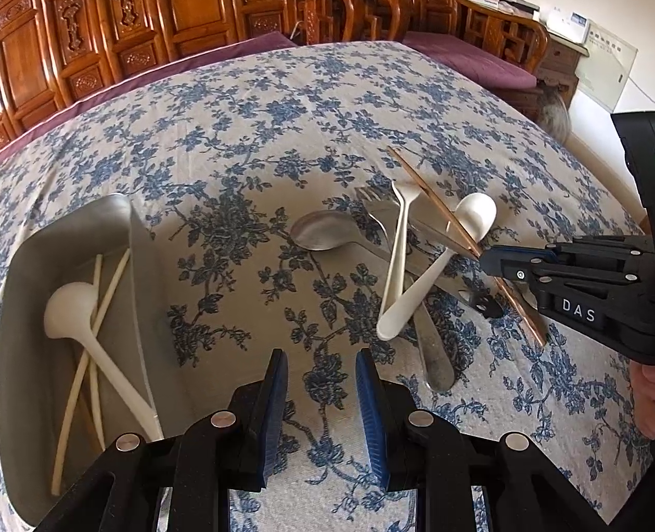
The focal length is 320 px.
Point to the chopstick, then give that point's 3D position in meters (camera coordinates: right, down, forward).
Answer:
(433, 196), at (0.087, -0.058, 0.251)

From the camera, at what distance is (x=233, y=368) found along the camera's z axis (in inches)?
6.94

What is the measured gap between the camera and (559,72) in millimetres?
1016

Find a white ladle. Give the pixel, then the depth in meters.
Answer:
(74,305), 0.172 meters

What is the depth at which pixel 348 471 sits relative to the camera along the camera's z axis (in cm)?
14.3

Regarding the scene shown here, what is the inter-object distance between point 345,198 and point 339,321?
11.1 centimetres

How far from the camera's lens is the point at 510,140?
342mm

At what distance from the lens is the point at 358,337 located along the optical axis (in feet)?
0.62

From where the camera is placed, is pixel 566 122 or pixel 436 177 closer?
pixel 436 177

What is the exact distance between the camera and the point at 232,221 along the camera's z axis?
0.24 m

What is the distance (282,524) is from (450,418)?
0.11 m

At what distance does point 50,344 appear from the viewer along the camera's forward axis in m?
0.17

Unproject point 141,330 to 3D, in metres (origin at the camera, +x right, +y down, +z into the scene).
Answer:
(-0.090, 0.030, 0.134)

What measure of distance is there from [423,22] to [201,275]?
1.51m

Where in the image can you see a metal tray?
(27, 258)

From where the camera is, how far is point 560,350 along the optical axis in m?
0.18

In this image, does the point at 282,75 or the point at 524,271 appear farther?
the point at 282,75

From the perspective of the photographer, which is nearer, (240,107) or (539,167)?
(539,167)

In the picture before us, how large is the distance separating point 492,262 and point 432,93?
0.33 m

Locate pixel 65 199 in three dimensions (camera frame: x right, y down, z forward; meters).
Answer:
(-0.303, -0.081, 0.274)
